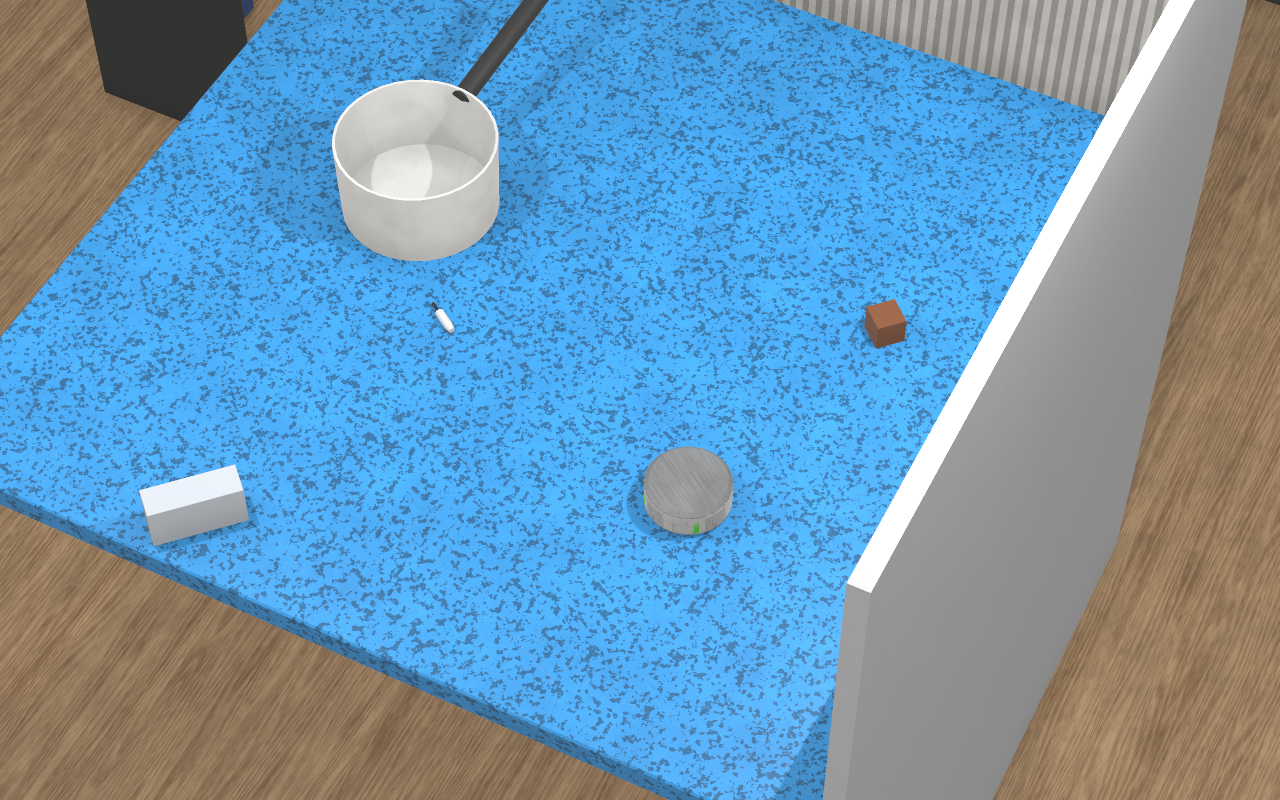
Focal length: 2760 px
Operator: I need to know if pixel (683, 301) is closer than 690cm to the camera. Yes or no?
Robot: yes
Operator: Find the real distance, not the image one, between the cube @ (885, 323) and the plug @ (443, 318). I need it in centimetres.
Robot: 44
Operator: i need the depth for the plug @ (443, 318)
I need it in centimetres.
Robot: 278
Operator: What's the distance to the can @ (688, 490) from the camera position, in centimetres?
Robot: 262
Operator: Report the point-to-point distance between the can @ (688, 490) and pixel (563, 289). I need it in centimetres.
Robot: 31
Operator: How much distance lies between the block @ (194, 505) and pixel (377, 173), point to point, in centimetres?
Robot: 49
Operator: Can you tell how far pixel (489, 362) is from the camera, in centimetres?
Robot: 276
